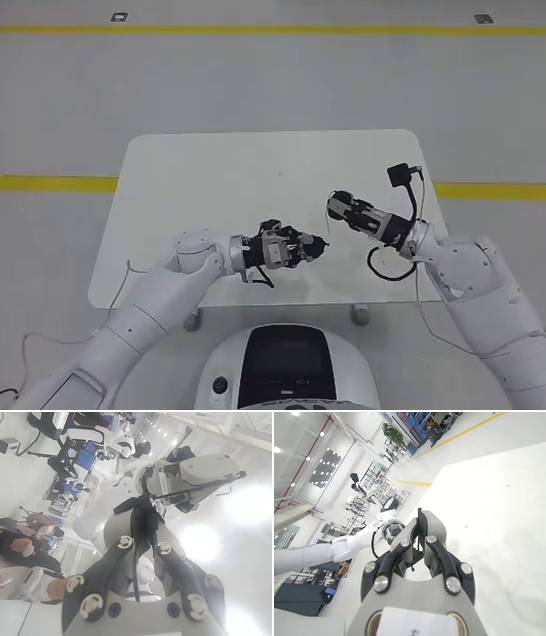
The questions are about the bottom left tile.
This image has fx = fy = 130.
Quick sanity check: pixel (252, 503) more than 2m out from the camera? Yes
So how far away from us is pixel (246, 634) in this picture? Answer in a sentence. The z-distance from the camera to pixel (246, 634) is 3.27m.
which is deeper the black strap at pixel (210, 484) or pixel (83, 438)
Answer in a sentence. Checking the black strap at pixel (210, 484) against pixel (83, 438), the farther from the camera turns out to be pixel (83, 438).
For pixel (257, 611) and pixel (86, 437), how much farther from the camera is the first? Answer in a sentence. The depth gap between pixel (86, 437) and the farther pixel (257, 611) is 1.23m.
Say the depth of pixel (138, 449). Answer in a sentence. From where the picture was taken, pixel (138, 449) is about 2.10m away.
